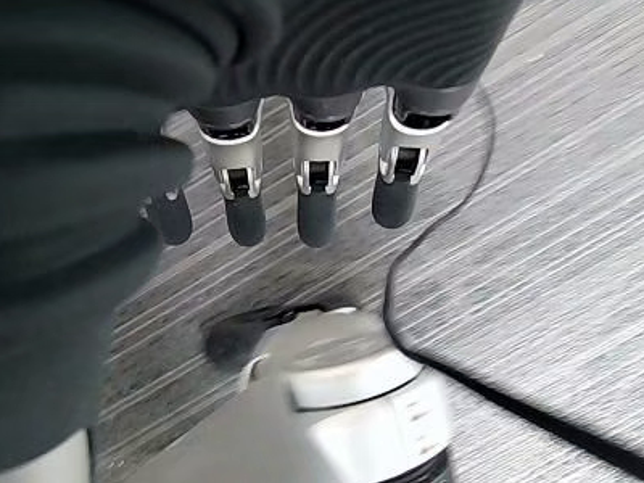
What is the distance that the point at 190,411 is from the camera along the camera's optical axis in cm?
58.9

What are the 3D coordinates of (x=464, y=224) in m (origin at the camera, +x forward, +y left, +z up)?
(0.608, -0.163, 0.018)

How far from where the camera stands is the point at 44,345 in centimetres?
5.8

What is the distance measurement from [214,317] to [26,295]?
55.7 cm

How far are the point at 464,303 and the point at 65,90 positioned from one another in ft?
1.94

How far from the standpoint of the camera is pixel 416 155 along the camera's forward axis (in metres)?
0.18

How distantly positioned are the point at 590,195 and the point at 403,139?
52.5cm

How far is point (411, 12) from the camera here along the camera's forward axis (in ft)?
0.29

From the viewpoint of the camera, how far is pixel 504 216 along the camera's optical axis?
60.9 centimetres

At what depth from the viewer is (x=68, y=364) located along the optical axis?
62mm

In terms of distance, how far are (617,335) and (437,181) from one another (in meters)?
0.27

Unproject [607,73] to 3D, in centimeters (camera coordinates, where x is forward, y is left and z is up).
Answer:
(61.8, -31.9, 18.7)

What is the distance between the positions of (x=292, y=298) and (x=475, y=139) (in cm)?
28.1

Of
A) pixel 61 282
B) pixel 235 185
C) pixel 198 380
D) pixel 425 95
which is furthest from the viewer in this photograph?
pixel 198 380

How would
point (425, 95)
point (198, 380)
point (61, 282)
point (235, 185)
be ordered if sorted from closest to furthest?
1. point (61, 282)
2. point (425, 95)
3. point (235, 185)
4. point (198, 380)

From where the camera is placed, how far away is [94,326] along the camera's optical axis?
0.06 metres

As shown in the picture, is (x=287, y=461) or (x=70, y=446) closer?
(x=70, y=446)

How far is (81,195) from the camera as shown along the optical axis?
2.23 inches

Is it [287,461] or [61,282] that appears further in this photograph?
[287,461]

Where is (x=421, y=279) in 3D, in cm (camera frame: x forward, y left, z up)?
(60.4, -11.4, -4.6)

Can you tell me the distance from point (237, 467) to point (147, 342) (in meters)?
0.43

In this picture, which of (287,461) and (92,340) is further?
(287,461)

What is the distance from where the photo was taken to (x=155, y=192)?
0.07 metres
